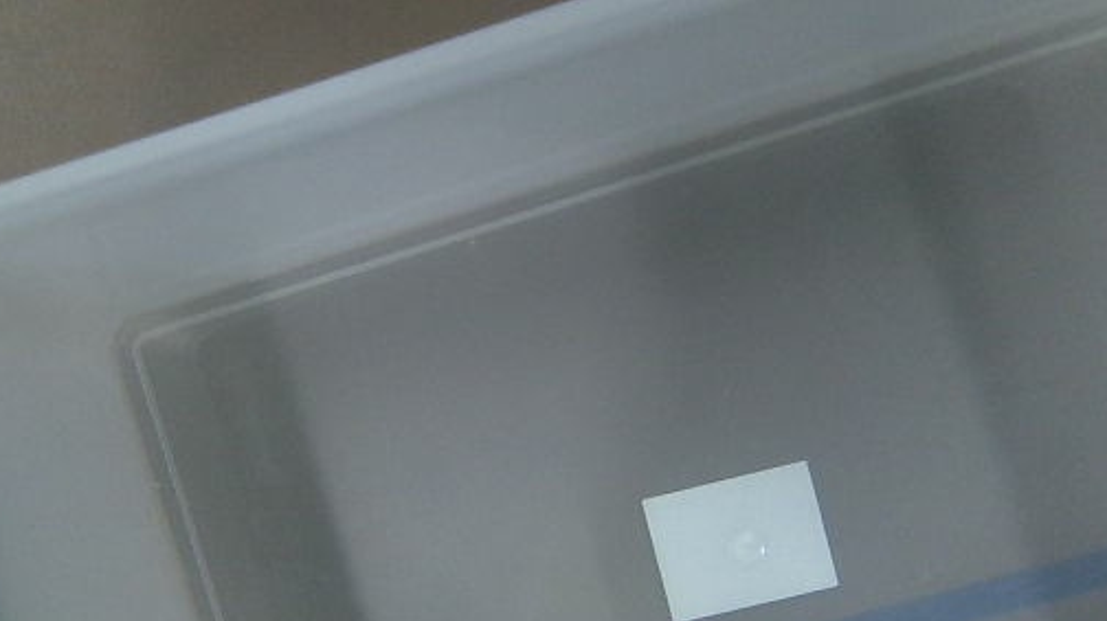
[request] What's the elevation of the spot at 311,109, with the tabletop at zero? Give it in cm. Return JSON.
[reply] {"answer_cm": 10}
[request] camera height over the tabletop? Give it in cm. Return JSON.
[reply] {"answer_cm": 28}
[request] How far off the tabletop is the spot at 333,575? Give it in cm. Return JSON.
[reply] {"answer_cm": 0}
